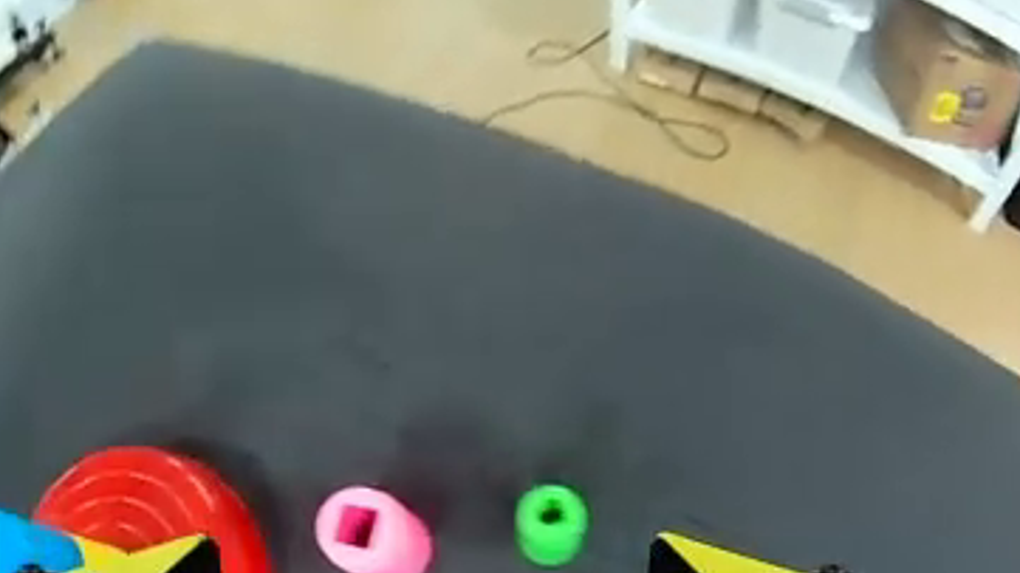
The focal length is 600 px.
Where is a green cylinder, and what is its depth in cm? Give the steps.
Position in the image: (552, 512)
Opposite edges: (518, 525), (589, 525)
Size in pixels = 589 - 518 = 71 px
Real size ≈ 2.8 cm
Depth = focal length * real size / size in pixels = 600 * 2.8 / 71 = 23.7 cm
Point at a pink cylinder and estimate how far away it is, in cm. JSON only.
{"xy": [368, 532], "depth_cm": 24.2}
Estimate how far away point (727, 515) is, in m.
0.26
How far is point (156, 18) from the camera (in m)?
2.26
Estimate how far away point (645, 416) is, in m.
0.29
